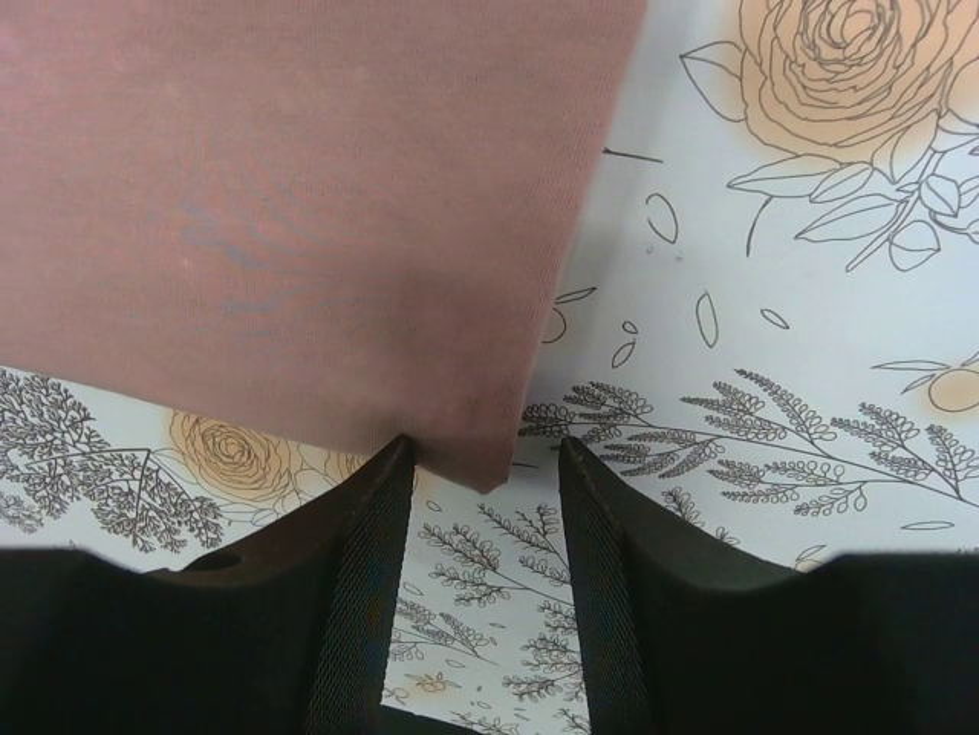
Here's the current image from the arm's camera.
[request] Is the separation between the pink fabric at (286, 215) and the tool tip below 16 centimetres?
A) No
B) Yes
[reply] B
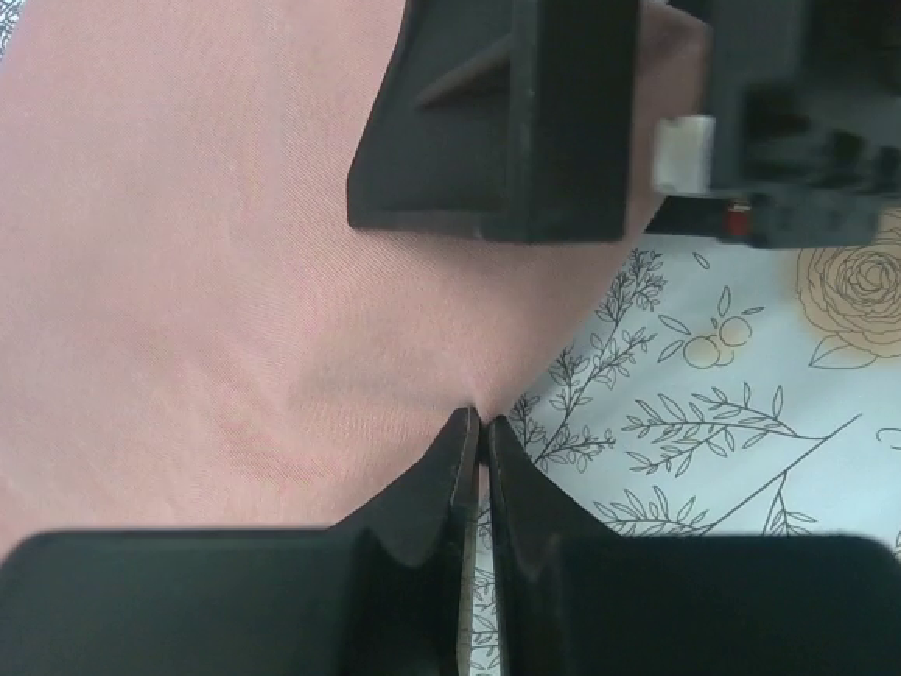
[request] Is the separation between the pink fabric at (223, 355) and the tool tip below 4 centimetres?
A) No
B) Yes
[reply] A
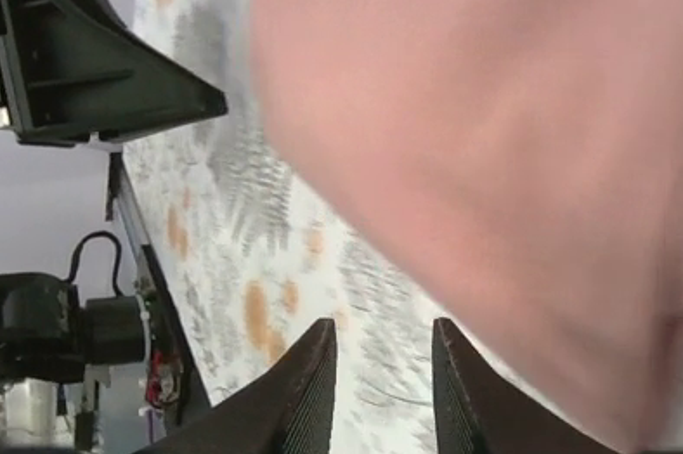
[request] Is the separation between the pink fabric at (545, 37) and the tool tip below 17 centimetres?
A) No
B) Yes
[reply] B
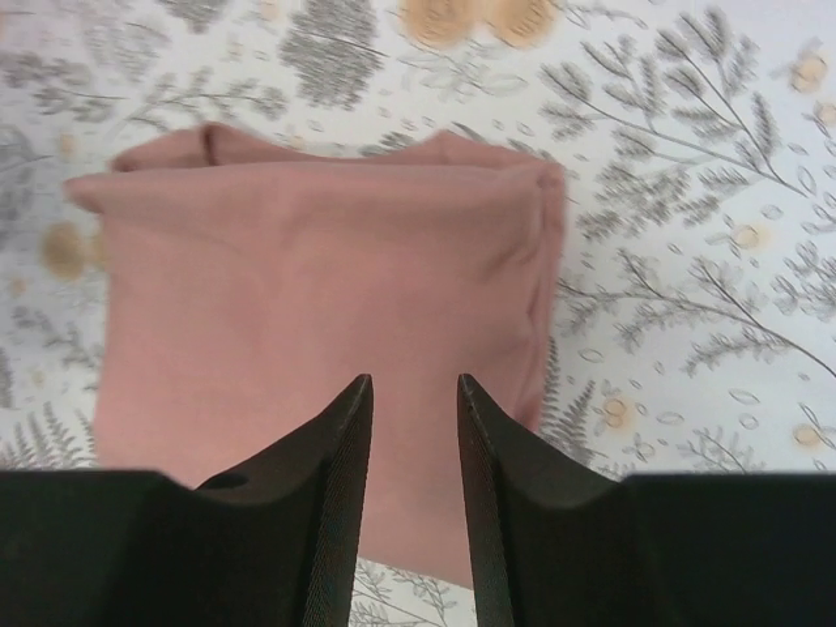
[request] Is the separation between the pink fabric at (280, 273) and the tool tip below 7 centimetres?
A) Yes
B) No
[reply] B
